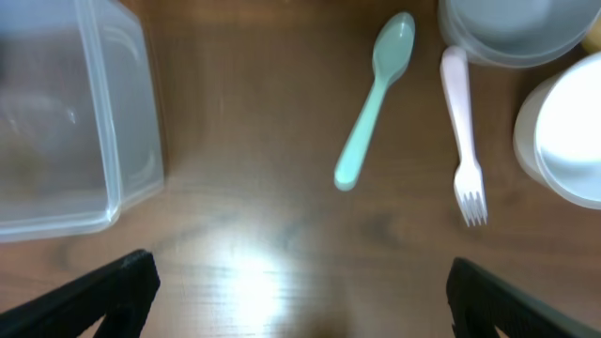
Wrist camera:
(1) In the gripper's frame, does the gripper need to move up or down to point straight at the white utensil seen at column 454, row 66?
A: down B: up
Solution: B
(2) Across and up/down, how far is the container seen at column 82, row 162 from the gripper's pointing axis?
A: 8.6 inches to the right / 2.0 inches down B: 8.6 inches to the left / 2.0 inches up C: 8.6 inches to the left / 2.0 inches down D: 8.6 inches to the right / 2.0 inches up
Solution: C
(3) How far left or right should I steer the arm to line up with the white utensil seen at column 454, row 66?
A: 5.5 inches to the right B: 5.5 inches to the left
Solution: A
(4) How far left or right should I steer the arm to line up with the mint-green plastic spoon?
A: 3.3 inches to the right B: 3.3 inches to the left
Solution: A
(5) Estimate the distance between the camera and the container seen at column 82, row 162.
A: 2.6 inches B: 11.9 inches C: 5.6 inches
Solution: B
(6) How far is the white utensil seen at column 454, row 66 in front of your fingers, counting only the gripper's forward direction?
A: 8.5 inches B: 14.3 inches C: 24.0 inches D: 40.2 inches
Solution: A
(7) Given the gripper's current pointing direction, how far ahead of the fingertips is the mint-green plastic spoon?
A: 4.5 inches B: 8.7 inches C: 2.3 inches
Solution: B
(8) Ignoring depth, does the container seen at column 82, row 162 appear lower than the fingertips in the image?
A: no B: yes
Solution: A
